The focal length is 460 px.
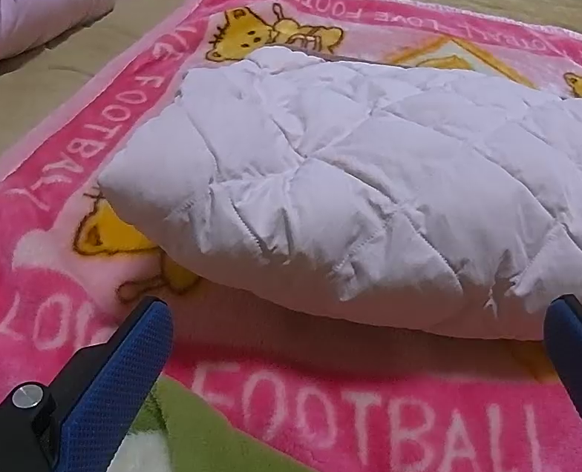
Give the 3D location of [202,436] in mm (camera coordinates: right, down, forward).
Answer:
(-48, 104, 218)

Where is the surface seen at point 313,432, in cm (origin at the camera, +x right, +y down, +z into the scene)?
(1.0, 11.6, 25.2)

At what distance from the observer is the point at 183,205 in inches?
9.23

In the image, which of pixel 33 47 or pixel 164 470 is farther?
pixel 33 47

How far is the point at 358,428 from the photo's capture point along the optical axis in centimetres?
25.3

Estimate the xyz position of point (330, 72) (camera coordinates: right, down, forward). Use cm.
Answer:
(3.5, -15.1, 40.3)

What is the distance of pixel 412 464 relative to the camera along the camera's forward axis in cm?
23.6

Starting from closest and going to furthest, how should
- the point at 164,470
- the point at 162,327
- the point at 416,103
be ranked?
the point at 162,327, the point at 164,470, the point at 416,103

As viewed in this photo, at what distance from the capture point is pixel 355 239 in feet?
0.791

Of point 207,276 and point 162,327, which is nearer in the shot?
point 162,327

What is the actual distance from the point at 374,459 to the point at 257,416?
7.2 centimetres

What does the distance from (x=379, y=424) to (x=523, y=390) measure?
0.100 metres

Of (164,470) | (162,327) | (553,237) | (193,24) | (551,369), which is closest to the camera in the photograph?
(162,327)

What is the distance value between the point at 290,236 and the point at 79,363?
0.515ft

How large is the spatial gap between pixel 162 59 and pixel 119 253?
0.385 m

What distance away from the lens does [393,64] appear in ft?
2.089

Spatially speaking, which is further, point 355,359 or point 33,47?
point 33,47

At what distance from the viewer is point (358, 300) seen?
247 millimetres

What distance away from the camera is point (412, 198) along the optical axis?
0.248 metres

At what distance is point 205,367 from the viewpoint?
0.282m

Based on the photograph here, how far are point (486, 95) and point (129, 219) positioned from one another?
29.5 centimetres

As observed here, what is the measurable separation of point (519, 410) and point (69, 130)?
0.528 meters

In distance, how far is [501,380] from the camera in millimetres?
271
